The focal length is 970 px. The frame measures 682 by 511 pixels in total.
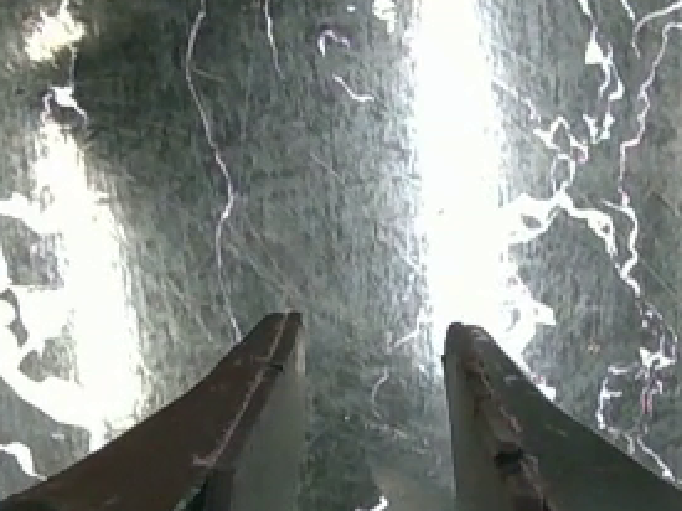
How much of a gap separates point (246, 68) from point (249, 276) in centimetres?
5.9

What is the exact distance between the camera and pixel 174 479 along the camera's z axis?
0.086 meters

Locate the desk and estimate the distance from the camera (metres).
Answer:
(584, 68), 0.277 metres

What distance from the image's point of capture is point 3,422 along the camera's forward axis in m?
0.278

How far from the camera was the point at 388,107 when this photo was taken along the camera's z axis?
0.888 feet

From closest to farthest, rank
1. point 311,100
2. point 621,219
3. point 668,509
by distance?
point 668,509 < point 311,100 < point 621,219

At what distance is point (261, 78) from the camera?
0.263 m

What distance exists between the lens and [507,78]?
274mm

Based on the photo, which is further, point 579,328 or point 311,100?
point 579,328

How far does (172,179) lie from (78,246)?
31 millimetres

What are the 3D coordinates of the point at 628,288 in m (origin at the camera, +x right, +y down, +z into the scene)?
(0.090, 0.010, 0.300)

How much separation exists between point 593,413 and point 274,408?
221 millimetres

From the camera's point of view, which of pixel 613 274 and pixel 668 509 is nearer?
pixel 668 509

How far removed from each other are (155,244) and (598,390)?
14.7 centimetres

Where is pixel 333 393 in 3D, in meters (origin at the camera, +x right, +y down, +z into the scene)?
(-0.002, 0.041, 0.293)

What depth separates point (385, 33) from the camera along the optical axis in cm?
26.5

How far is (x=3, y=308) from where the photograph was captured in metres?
0.269

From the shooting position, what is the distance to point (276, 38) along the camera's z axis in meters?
0.260
